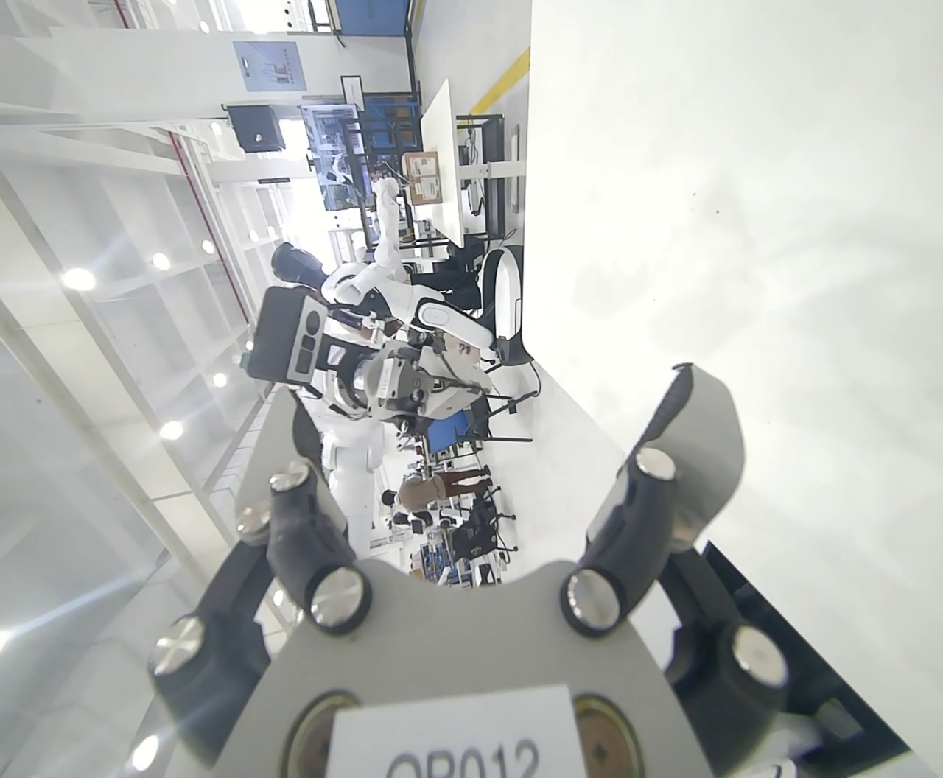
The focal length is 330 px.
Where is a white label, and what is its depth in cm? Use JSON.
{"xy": [505, 733], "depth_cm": 4.6}
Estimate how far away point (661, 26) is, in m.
0.25
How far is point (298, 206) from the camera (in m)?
4.77
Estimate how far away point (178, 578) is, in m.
3.44
